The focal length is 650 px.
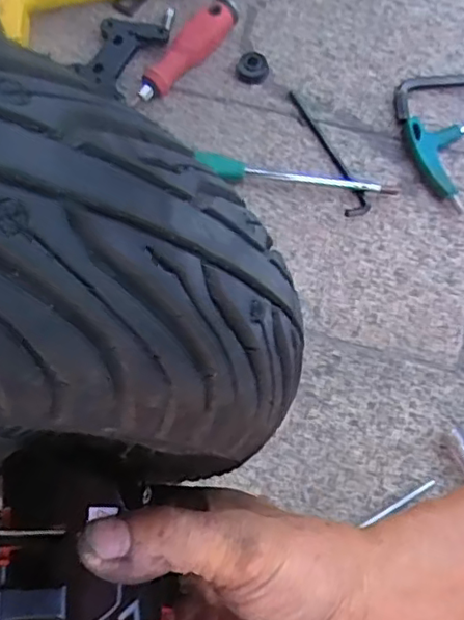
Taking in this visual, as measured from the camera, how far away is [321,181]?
57.6 cm

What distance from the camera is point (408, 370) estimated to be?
1.751 ft

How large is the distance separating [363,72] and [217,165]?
0.174 m

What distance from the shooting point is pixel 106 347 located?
0.144 m

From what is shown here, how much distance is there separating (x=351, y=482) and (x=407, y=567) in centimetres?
27.3

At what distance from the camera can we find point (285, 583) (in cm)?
21.9

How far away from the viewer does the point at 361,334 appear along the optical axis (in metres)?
0.544

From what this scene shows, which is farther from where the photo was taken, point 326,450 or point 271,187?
point 271,187

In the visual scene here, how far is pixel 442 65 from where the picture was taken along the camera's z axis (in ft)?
2.034

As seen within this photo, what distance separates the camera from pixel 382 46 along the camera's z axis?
62.8 cm

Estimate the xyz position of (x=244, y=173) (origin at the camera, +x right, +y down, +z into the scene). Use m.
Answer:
(0.011, -0.121, 0.578)

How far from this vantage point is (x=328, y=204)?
578 millimetres

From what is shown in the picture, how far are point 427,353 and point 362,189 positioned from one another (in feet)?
0.509

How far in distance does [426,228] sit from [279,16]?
256mm

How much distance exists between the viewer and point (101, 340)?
0.143 metres

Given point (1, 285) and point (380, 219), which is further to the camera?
point (380, 219)

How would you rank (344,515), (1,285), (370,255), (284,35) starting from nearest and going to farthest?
(1,285), (344,515), (370,255), (284,35)

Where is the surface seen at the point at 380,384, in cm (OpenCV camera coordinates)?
(12.1, 6.1, 53.1)

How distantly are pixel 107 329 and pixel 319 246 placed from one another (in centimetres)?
44.1

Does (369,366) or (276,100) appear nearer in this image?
(369,366)

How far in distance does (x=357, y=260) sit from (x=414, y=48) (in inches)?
8.92

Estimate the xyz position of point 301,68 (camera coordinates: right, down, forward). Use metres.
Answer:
(0.066, -0.229, 0.621)

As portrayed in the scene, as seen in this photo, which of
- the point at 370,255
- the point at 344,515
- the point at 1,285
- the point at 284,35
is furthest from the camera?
the point at 284,35
